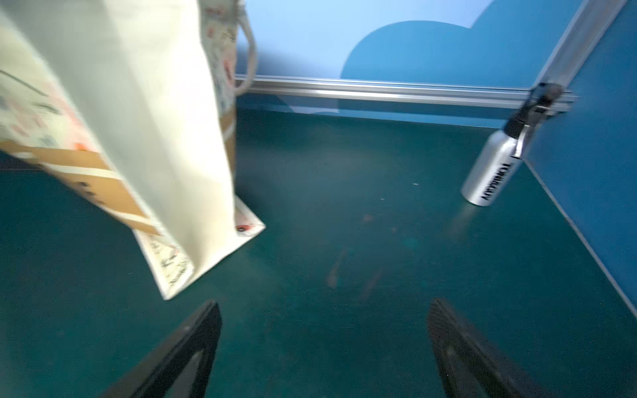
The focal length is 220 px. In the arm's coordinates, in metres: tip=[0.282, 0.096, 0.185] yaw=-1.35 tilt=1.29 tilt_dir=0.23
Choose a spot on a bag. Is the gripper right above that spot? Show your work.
Bag: pixel (111, 111)
Spot straight below the gripper: (321, 393)
Gap right in the picture ≈ -0.173 m
Gap up in the picture ≈ 0.142 m
Picture right, in the arm's axes = (cos(yaw), sin(yaw)) = (cos(-1.35), sin(-1.35)) = (0.219, -0.976)
Picture up, in the arm's axes = (-sin(yaw), cos(yaw)) = (0.976, 0.219)
Move = gap right · picture right + gap up · picture up = -0.173 · (0.219, -0.976) + 0.142 · (0.976, 0.219) = (0.101, 0.200) m
Target = tip + move = (0.282, 0.096) + (0.101, 0.200) = (0.383, 0.296) m
Distance to move = √(0.101² + 0.200²) = 0.224 m
Lined up (within 0.02 m)? 0.224 ≥ 0.02, so no
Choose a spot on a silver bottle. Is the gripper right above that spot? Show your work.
Silver bottle: pixel (498, 162)
Spot straight below the gripper: (321, 393)
Gap right in the picture ≈ 0.255 m
Gap up in the picture ≈ 0.227 m
Picture right, in the arm's axes = (cos(yaw), sin(yaw)) = (cos(-1.35), sin(-1.35)) = (0.219, -0.976)
Picture up, in the arm's axes = (-sin(yaw), cos(yaw)) = (0.976, 0.219)
Move = gap right · picture right + gap up · picture up = 0.255 · (0.219, -0.976) + 0.227 · (0.976, 0.219) = (0.277, -0.199) m
Target = tip + move = (0.282, 0.096) + (0.277, -0.199) = (0.559, -0.103) m
Distance to move = √(0.277² + (-0.199)²) = 0.341 m
Lined up (within 0.02 m)? 0.341 ≥ 0.02, so no
